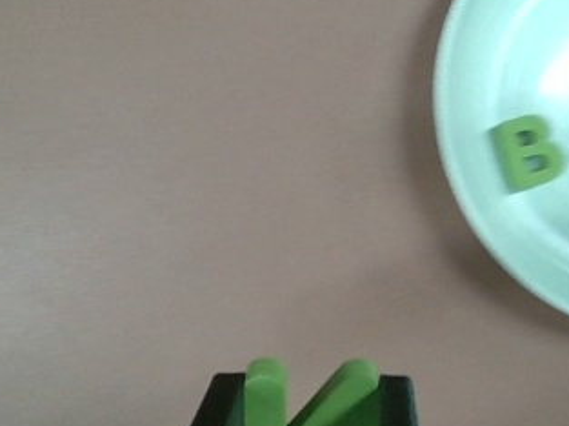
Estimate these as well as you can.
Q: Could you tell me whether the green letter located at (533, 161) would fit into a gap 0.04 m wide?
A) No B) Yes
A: B
